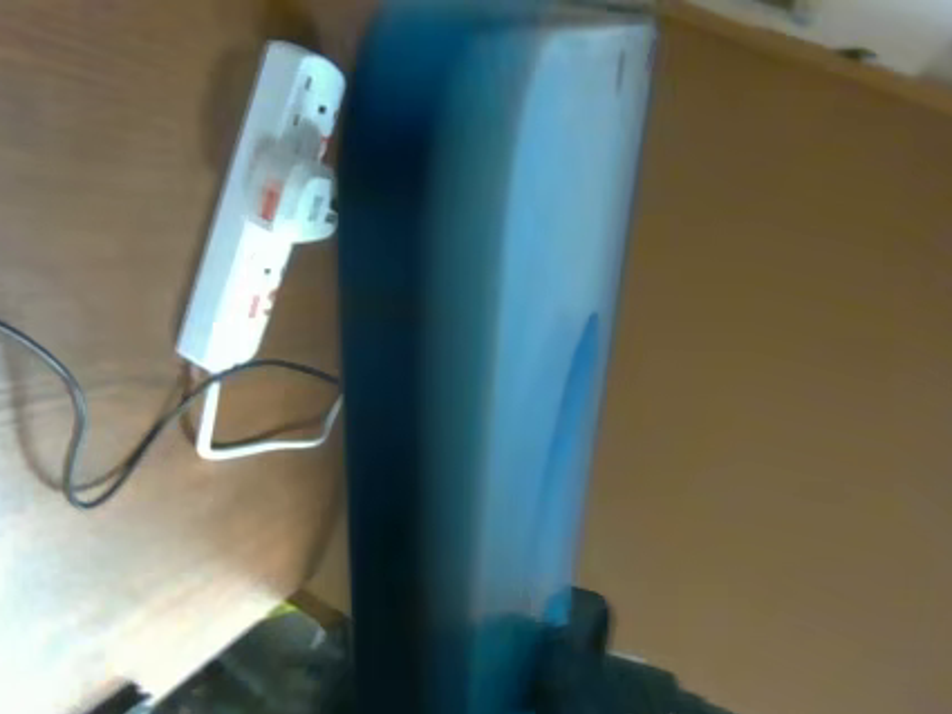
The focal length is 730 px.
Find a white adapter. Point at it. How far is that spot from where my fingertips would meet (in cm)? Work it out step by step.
Where the fingertips would meet: pixel (458, 661), depth ≈ 9.5 cm
White adapter: pixel (276, 193), depth ≈ 41.5 cm
Ahead = object depth - fingertip depth = 41.5 - 9.5 = 32.0 cm
Right of the fingertips ≈ -10.7 cm
Down from the fingertips ≈ -15.4 cm
Distance = √(ahead² + right² + down²) = √(32.0² + (-10.7)² + (-15.4)²) = 37.1 cm
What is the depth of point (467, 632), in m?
0.075
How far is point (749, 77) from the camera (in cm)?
68.3
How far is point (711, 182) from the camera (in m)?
0.709
